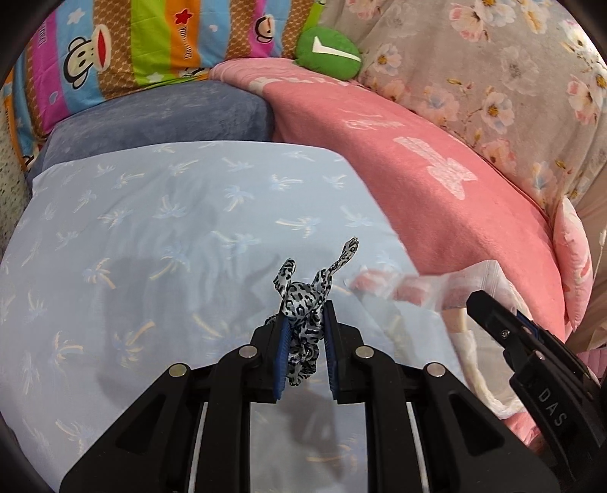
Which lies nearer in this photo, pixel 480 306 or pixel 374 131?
pixel 480 306

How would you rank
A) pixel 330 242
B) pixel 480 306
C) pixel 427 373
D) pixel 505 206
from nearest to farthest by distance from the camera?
pixel 427 373, pixel 480 306, pixel 330 242, pixel 505 206

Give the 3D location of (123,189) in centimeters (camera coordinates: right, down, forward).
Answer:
(-27.1, -8.5, 25.4)

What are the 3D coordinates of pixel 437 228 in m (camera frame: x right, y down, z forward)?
(0.257, -0.039, 0.416)

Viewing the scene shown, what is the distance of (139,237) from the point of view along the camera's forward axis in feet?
0.718

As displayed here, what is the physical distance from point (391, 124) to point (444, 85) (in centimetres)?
49.6

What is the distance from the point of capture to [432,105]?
2.648ft

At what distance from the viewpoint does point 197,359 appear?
0.164m

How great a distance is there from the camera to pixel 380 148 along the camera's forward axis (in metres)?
0.446

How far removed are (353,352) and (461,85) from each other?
1108mm

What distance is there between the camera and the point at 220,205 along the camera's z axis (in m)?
0.279

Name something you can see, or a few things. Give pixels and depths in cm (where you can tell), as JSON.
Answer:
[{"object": "blue-grey cushion", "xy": [159, 117], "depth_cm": 43.2}, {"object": "floral cover", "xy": [493, 75]}, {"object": "leopard-print fabric strip", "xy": [307, 295], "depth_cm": 11.1}, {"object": "light blue palm-print sheet", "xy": [151, 235], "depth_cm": 22.5}]

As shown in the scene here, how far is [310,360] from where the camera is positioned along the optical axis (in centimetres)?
11.6

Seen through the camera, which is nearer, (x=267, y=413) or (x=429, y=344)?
(x=267, y=413)

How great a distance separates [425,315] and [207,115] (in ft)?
2.187

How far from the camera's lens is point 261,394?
6.6 cm

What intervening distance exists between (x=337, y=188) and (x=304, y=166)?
71 millimetres

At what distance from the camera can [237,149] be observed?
373mm
